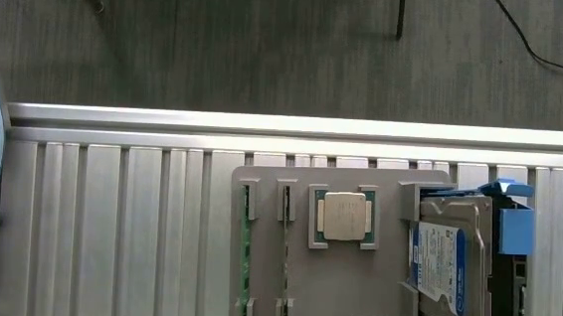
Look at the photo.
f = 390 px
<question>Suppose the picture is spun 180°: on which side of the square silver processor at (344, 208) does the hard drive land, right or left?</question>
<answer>left</answer>
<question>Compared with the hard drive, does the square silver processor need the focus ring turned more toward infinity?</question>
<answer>yes</answer>
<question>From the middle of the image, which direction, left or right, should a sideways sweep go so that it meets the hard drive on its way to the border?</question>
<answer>right</answer>
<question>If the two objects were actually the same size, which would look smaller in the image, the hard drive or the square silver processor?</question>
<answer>the square silver processor</answer>
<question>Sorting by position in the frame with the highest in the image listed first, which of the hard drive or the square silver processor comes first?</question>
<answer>the square silver processor</answer>
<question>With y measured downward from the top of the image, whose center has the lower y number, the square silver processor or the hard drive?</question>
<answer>the square silver processor</answer>
